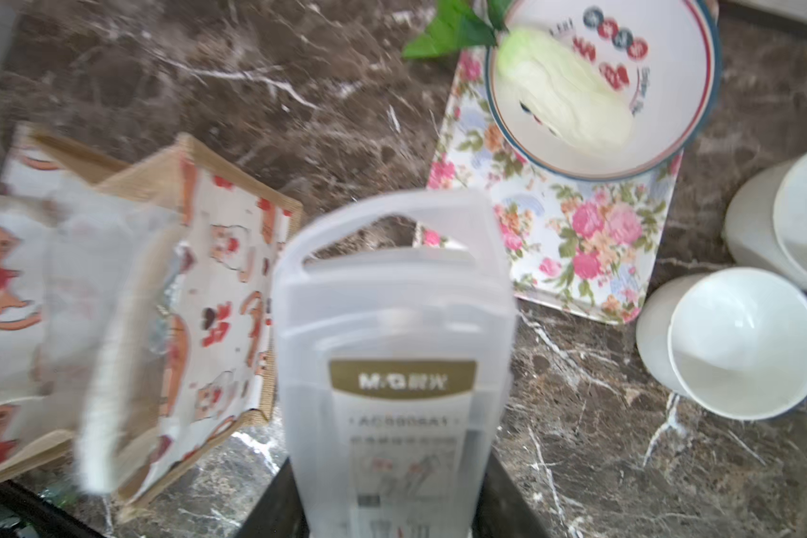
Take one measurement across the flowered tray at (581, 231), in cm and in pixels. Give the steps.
Physical span ≈ 21.6 cm
Opposite edges: (435, 153), (664, 220)
Span in the image = √((664 - 435)² + (220 - 153)²) = 239 px
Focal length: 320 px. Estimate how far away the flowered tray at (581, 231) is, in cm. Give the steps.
Distance = focal length × physical span / span in the image = 320 × 21.6 / 239 = 28.9 cm
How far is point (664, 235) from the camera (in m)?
0.301
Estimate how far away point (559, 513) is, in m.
0.304
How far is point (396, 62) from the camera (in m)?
0.334
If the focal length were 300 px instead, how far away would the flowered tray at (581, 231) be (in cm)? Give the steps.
Distance = focal length × physical span / span in the image = 300 × 21.6 / 239 = 27.1 cm
